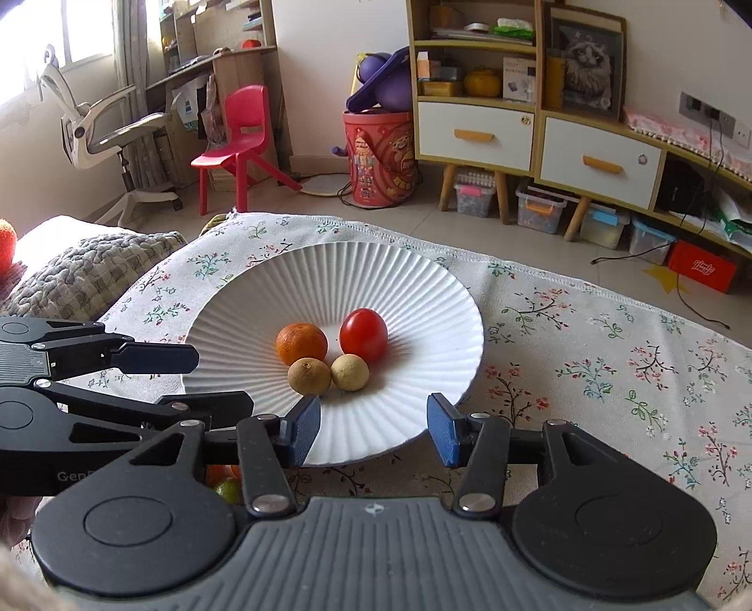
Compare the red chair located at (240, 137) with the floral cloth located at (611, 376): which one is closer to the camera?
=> It's the floral cloth.
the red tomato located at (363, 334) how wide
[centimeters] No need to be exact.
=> I'd put it at 3 centimeters.
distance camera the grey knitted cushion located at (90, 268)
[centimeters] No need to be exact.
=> 34 centimeters from the camera.
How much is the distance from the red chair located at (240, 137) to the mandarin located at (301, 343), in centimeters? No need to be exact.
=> I'd say 141 centimeters.
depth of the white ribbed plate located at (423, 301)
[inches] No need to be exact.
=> Its depth is about 10 inches.
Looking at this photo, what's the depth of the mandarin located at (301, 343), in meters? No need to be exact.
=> About 0.23 meters from the camera.
